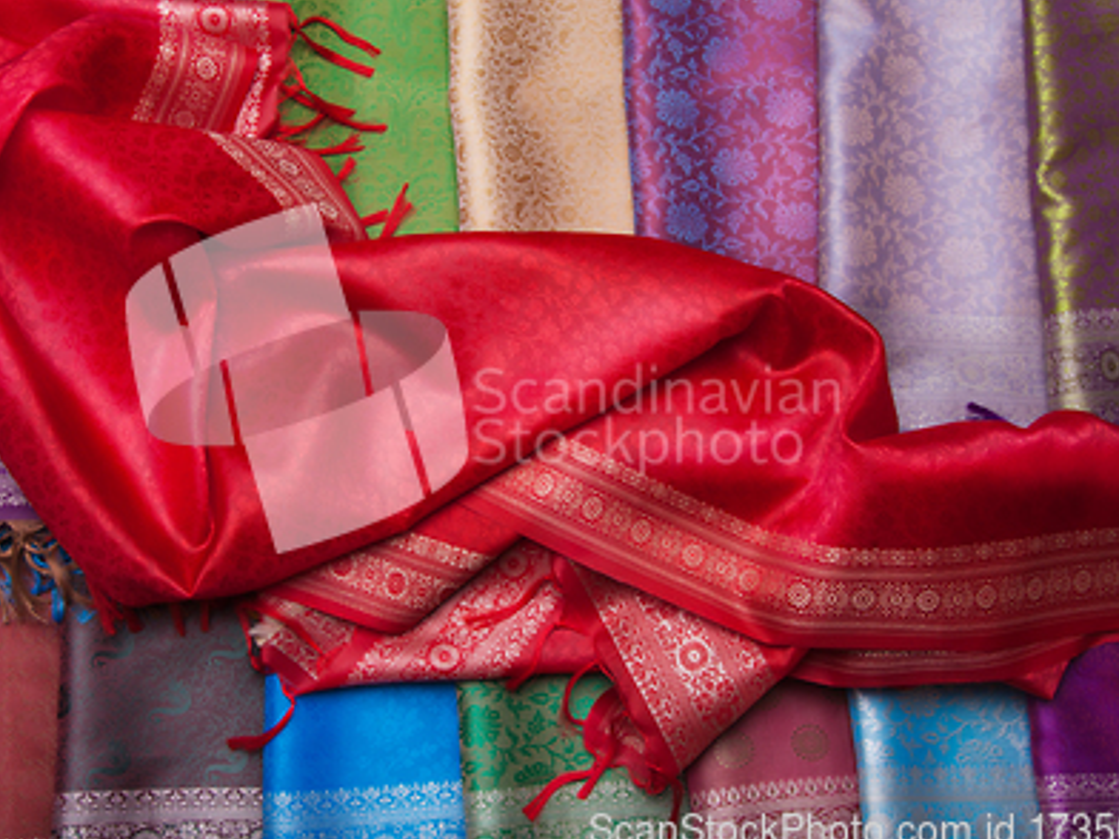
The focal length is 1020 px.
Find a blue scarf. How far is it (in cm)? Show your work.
Pixel: (366, 771)
Edge pixels: (266, 777), (458, 766)
Size in pixels = sqrt((458 - 266)**2 + (777 - 766)**2) = 192 px
Real size ~ 13.0 cm
Depth = focal length * real size / size in pixels = 1020 * 13.0 / 192 = 69.1 cm
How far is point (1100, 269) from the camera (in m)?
0.801
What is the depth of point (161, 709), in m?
0.713
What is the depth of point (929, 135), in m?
0.825
